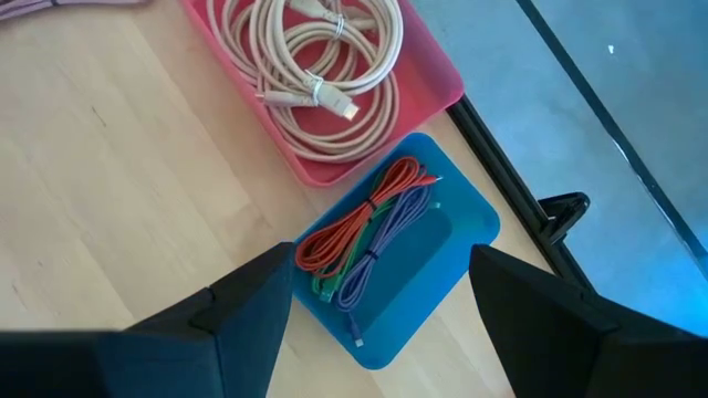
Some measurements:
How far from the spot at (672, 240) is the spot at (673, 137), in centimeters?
About 50.5 centimeters, straight-line.

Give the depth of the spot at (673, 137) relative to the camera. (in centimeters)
Approximately 172.2 centimeters.

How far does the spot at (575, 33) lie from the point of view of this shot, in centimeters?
Depth: 166.6 centimeters.

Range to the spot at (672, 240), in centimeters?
It's about 162.4 centimeters away.

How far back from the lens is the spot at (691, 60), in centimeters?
That's 184.2 centimeters.

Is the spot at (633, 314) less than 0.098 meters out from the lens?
Yep.

